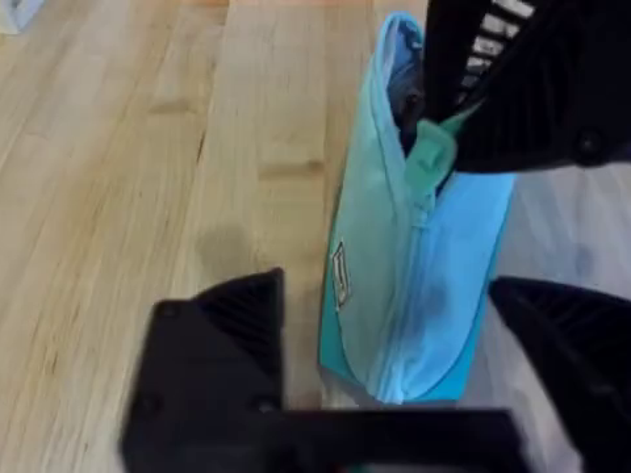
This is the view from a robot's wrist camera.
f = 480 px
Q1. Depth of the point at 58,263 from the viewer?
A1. about 29 centimeters

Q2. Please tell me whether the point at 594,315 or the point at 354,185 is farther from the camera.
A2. the point at 354,185

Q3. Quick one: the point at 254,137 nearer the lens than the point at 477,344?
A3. nope

